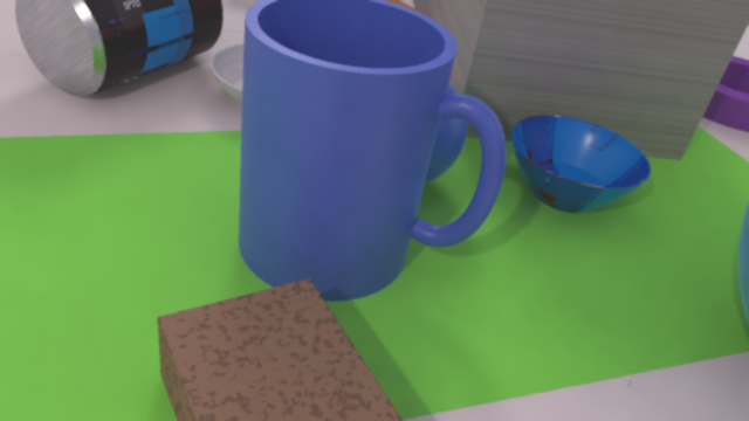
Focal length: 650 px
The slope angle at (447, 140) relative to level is 76°.
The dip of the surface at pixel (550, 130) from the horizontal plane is 62°.
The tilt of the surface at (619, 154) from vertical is 28°.
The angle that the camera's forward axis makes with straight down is 55°.
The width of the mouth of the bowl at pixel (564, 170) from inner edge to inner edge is 8 cm.
